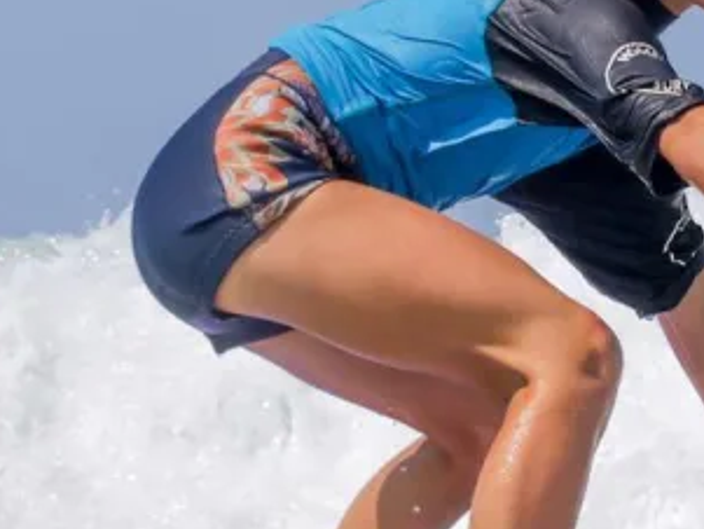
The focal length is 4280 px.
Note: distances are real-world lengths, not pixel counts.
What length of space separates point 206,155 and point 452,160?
0.38 m

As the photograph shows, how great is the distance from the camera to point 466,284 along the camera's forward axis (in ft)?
19.4

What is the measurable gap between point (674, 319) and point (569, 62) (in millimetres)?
1384

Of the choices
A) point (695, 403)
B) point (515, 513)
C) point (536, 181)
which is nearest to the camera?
point (515, 513)

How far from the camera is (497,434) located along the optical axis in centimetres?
628

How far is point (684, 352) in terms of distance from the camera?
23.8 ft

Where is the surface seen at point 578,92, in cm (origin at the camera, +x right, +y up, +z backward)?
(31, 24, -588)

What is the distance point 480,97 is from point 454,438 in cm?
74

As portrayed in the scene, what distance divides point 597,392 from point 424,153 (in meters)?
0.71

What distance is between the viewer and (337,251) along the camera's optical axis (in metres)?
6.01

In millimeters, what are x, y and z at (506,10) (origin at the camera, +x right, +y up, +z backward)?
(222, 365, -6150)

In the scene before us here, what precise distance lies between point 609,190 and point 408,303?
940 millimetres

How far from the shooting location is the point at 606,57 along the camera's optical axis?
5.78m

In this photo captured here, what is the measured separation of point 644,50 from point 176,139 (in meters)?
1.08

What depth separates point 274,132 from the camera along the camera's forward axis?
631 cm

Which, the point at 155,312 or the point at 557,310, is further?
the point at 155,312

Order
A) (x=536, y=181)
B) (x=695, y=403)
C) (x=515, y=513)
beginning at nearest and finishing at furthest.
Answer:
1. (x=515, y=513)
2. (x=536, y=181)
3. (x=695, y=403)

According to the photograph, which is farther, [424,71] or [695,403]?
[695,403]

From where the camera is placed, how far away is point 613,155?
21.0 ft

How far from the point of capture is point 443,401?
22.1ft

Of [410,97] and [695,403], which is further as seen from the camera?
[695,403]

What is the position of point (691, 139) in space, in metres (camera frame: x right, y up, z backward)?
(0.44, 0.16, -5.53)

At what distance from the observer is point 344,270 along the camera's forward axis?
5997 mm
